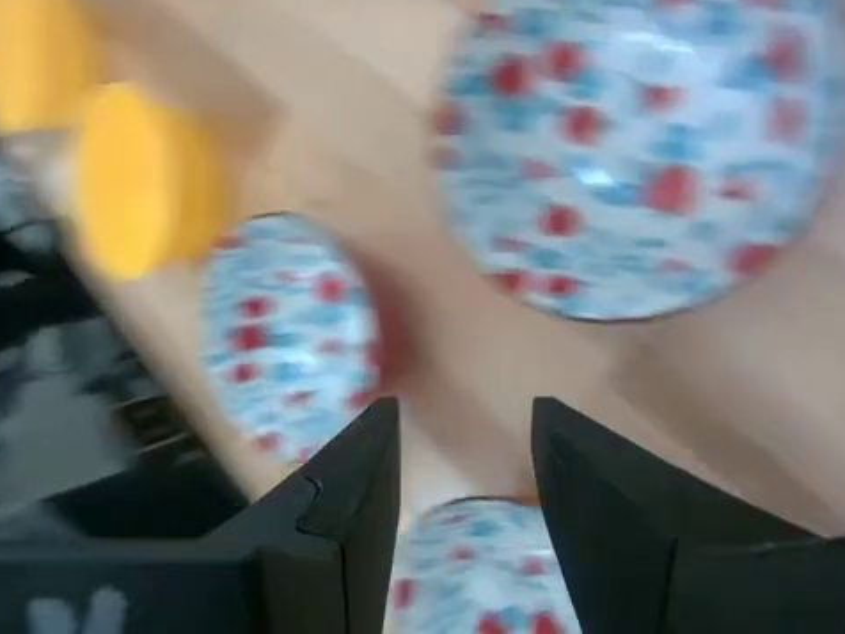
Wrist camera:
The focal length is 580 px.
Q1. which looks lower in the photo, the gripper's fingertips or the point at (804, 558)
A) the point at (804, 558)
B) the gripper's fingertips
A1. A

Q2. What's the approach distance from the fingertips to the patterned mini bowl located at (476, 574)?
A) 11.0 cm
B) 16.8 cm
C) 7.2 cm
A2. A

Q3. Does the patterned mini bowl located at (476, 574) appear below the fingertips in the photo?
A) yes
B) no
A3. A

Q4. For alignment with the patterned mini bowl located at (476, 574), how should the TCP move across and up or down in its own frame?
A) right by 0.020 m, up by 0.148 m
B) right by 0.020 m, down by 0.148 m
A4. B

